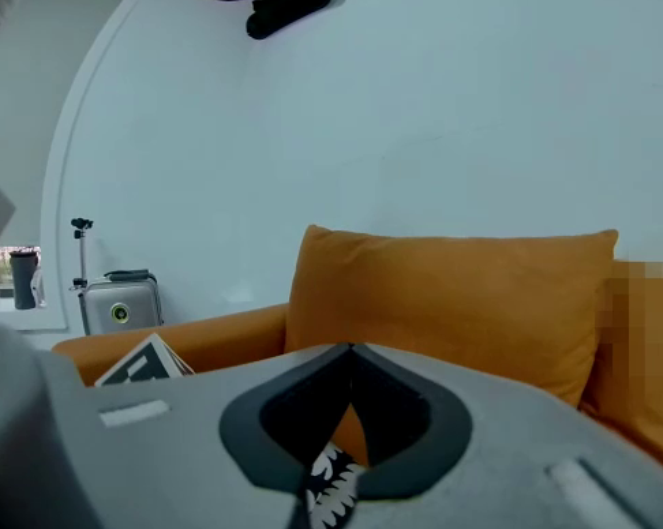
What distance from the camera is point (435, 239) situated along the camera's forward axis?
0.772 ft

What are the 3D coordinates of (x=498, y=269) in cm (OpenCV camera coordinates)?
(16.5, 0.8, 16.7)

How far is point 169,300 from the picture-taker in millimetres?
983

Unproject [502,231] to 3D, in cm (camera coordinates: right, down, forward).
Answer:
(29.7, -5.4, 28.4)

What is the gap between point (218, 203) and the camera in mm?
1028

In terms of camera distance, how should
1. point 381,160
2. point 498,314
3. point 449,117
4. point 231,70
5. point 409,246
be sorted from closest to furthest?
point 498,314 < point 409,246 < point 449,117 < point 381,160 < point 231,70

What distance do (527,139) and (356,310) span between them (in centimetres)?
41.3

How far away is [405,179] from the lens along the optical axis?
403 millimetres

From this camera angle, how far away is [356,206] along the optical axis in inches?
19.82

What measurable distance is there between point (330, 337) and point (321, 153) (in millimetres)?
532

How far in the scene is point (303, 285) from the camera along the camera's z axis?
1.183 feet

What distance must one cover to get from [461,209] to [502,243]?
0.18m

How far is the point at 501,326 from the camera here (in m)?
0.15

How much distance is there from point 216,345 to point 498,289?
45.0 cm

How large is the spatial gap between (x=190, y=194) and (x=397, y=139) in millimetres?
1083

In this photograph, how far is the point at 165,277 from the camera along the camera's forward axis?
97.5 centimetres

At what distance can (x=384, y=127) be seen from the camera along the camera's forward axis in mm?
425

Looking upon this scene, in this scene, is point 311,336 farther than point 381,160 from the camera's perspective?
No

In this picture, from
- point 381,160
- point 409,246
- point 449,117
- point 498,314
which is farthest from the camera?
point 381,160

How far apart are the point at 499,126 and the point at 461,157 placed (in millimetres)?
97

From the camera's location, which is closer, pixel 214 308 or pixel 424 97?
pixel 424 97

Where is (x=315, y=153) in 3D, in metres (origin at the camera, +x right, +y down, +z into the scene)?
(-0.056, -0.351, 0.599)

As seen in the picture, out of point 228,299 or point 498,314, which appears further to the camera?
point 228,299
